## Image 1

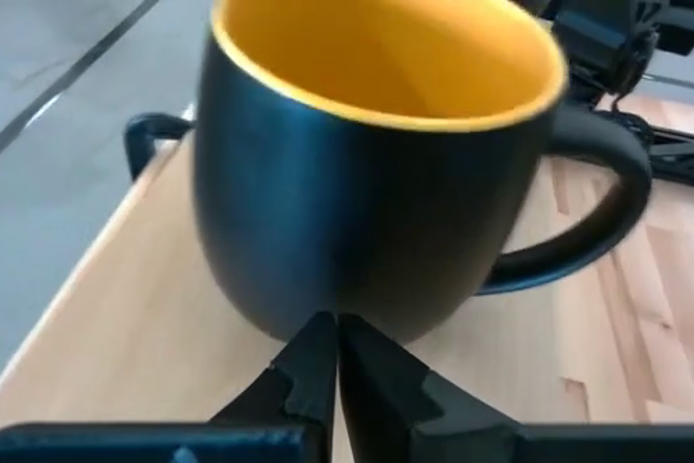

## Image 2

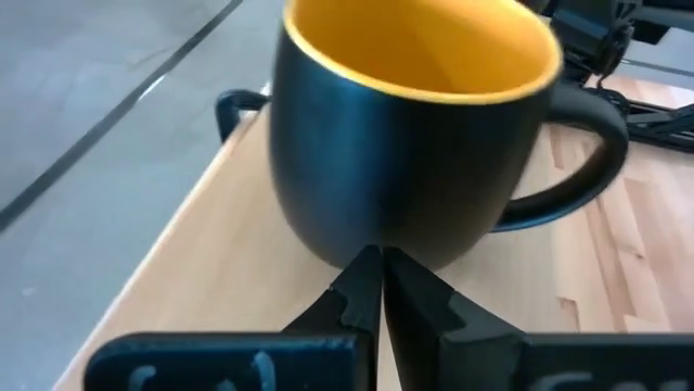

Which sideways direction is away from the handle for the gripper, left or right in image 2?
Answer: left
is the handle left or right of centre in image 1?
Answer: right
